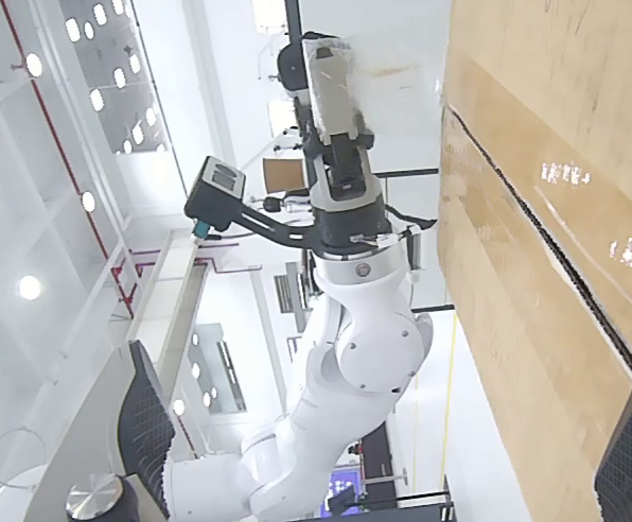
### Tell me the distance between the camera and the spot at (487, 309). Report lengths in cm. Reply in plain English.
I'd say 26.4 cm.

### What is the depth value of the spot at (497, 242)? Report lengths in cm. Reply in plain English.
It's roughly 24.6 cm from the lens.

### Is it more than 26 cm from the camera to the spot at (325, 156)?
Yes

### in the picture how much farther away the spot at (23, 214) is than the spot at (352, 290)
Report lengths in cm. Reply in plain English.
Roughly 497.0 cm.

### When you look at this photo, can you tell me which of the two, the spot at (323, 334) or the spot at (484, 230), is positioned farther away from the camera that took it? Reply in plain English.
the spot at (323, 334)

